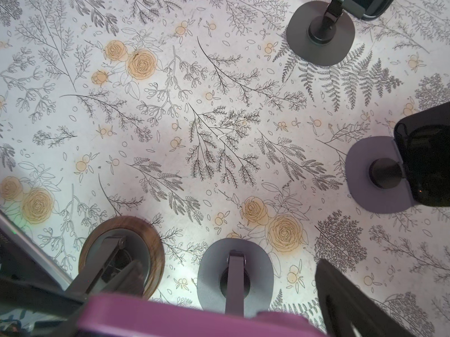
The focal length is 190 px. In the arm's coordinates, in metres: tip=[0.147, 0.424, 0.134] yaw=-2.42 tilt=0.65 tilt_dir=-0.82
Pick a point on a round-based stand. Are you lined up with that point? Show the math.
Round-based stand: at (258, 271)
Spot straight below the gripper: (230, 273)
Offset right in the image ≈ 0.027 m
Offset up in the image ≈ -0.036 m
Image right, in the arm's axes = (cos(yaw), sin(yaw)) = (cos(-2.42), sin(-2.42)) = (-0.751, -0.661)
Image up, in the arm's axes = (-sin(yaw), cos(yaw)) = (0.661, -0.751)
Move = offset right * image right + offset up * image up = 0.027 * (-0.751, -0.661) + (-0.036) * (0.661, -0.751) = (-0.044, 0.009) m
Goal = tip + move = (0.147, 0.424) + (-0.044, 0.009) = (0.103, 0.433) m
Distance to move = sqrt((-0.044)^2 + 0.009^2) = 0.045 m
Lined up (within 0.02 m)? 0.045 >= 0.02, so no
